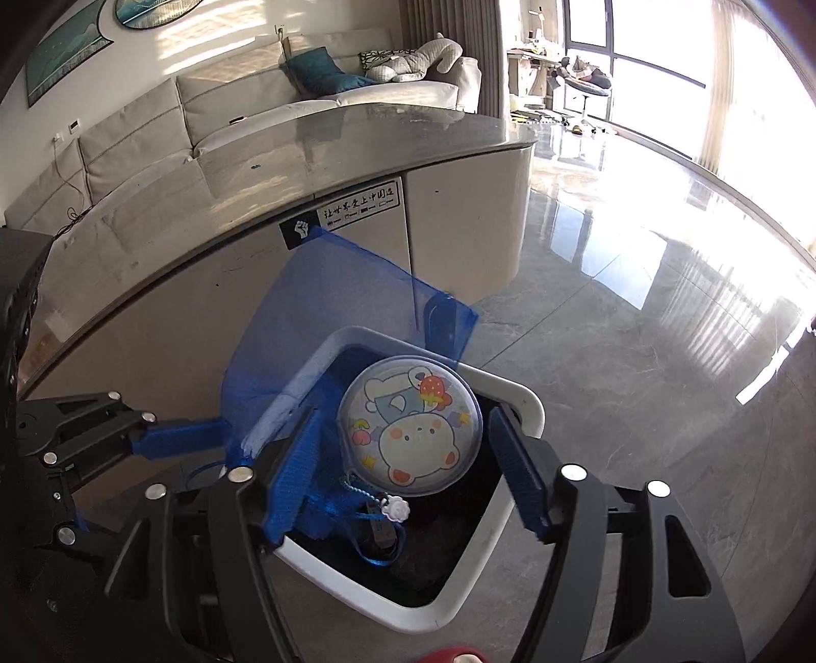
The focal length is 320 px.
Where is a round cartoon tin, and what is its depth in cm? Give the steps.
Pixel: (411, 426)
Edge pixels: (342, 401), (478, 450)
Apparent size = √((478 - 342)² + (450 - 401)²) = 145 px
Physical size ≈ 5.4 cm
Distance = focal length · physical size / apparent size = 320 · 5.4 / 145 = 11.9 cm
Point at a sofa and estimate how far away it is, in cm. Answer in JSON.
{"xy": [255, 102], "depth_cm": 132.0}
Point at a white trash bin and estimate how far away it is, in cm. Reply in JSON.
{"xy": [531, 408], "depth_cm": 22.3}
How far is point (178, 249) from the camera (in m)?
0.20
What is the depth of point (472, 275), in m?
0.43
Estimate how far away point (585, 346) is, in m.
0.60
